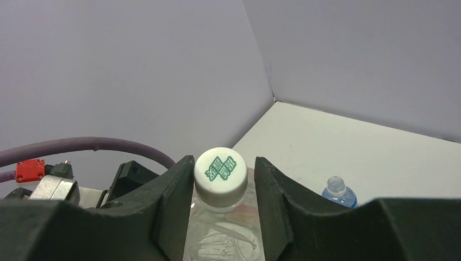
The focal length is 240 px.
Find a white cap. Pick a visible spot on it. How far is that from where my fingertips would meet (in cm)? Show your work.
Where the fingertips would meet: at (223, 159), depth ≈ 14.9 cm
White cap: at (219, 169), depth ≈ 13.1 cm
Forward = object depth - fingertip depth = 13.1 - 14.9 = -1.8 cm
Right of the fingertips ≈ -0.2 cm
Down from the fingertips ≈ 0.4 cm
Distance = √(forward² + right² + down²) = √((-1.8)² + (-0.2)² + 0.4²) = 1.9 cm
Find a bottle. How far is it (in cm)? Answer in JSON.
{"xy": [338, 193], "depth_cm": 40.9}
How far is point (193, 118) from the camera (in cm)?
73.6
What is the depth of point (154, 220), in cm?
7.0
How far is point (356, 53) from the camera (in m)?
0.621
